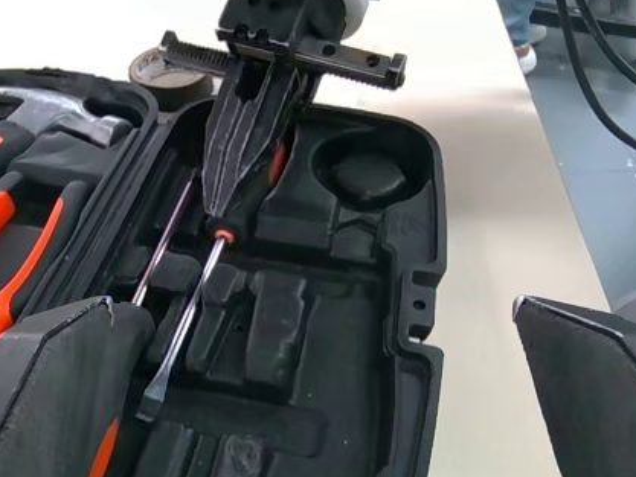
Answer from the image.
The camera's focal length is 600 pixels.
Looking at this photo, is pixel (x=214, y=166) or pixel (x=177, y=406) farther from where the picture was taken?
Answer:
pixel (x=214, y=166)
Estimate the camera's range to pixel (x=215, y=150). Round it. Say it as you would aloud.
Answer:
twenty-seven centimetres
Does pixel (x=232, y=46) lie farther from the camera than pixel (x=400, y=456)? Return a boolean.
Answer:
true
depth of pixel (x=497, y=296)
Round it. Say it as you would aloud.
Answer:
twenty-eight centimetres
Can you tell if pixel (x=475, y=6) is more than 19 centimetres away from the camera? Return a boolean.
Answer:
true
